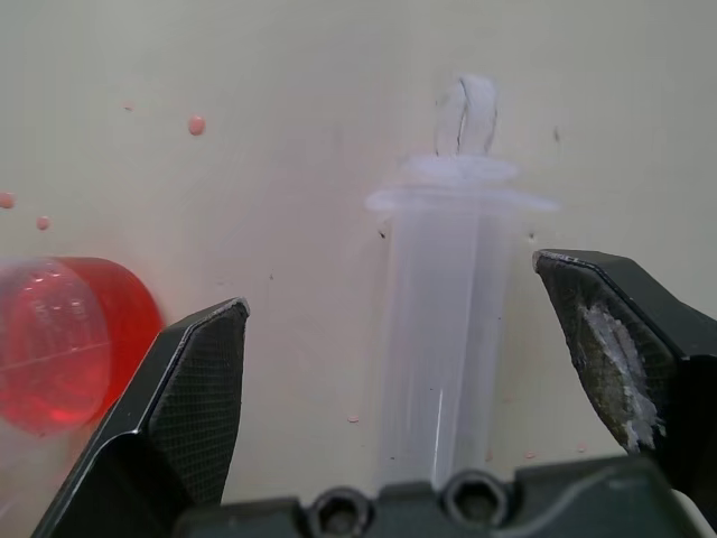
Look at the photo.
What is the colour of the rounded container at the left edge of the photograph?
Red and partly translucent
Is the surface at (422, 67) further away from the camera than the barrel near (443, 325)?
yes
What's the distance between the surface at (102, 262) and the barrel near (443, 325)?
Roughly 4.8 in.
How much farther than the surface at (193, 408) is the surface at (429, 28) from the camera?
2.4 in.
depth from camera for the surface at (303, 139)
It's 5.8 in away.
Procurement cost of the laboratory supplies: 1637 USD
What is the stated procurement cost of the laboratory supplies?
The stated procurement cost of the laboratory supplies is 1637 USD.
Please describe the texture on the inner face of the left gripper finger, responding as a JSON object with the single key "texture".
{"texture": "fine grid"}
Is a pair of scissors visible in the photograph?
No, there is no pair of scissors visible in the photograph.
